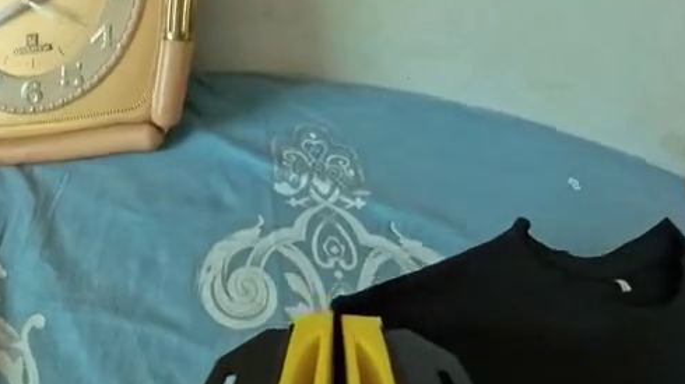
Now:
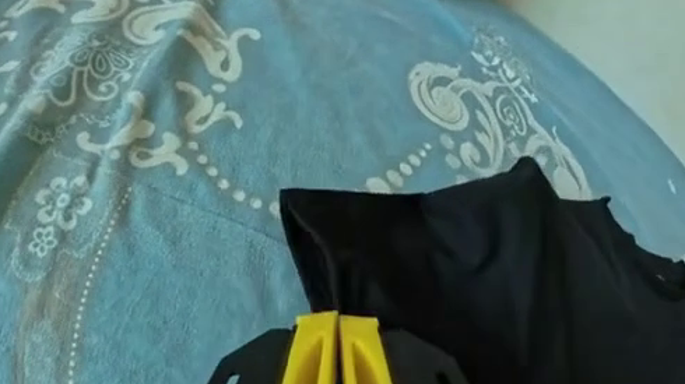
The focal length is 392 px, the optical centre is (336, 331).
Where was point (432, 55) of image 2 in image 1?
[225, 226]
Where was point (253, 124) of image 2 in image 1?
out of view
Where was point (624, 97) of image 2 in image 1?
[489, 104]
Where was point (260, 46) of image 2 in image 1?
[48, 334]
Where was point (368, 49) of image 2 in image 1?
[149, 270]
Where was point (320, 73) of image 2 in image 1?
[106, 339]
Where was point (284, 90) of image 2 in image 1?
[78, 383]
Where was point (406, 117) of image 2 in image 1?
[203, 341]
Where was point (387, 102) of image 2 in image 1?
[179, 336]
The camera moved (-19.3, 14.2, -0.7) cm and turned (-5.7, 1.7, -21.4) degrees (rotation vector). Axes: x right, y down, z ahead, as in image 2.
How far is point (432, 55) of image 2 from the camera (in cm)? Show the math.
Match in image 1: (225, 226)
Lens distortion: too large to triangulate
Depth by eye ≈ 39.9 cm
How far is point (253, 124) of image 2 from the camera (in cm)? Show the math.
Match in image 1: out of view, so can't triangulate
Depth by eye ≈ 29.2 cm
